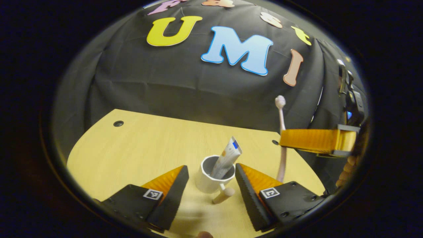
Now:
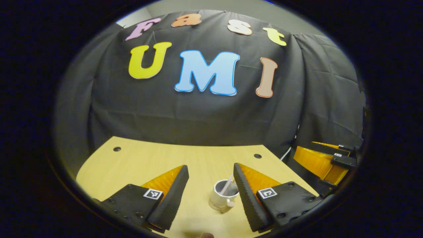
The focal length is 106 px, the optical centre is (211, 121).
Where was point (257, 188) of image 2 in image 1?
on the gripper
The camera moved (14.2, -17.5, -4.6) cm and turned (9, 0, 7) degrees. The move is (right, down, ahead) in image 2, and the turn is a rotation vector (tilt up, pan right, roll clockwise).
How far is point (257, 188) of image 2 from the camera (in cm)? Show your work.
In image 1: it moves with the camera, so can't triangulate
Depth ≈ 6.9 cm
